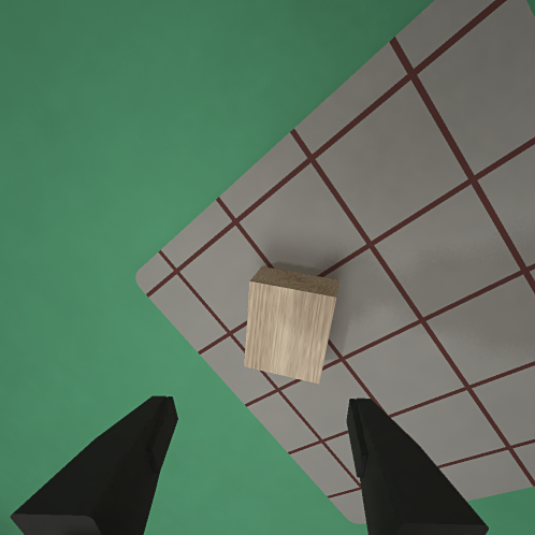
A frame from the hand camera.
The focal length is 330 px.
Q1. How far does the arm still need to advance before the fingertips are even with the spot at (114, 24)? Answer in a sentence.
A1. Counting only the direction the gripper points, the spot at (114, 24) is ahead of the jaw tips by 124 millimetres.

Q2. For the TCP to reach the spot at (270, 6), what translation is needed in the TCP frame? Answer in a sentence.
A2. Relative to the gripper's fingertips, the spot at (270, 6) is positioned 0 millimetres to the right, 142 millimetres up and 108 millimetres forward.

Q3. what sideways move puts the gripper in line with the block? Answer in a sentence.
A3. With respect to the gripper tips, the lateral displacement of the block is 12 millimetres to the right.

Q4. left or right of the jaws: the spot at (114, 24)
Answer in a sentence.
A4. Aligning the TCP with the spot at (114, 24) requires a shift to the left.

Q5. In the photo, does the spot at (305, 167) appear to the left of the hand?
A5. No.

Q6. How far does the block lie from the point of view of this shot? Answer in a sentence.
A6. From the look of it, the block is 188 millimetres from the camera.

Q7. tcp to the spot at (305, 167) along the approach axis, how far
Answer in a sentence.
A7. The spot at (305, 167) lies ahead of the gripper tips, along the gripper axis, by 97 millimetres.

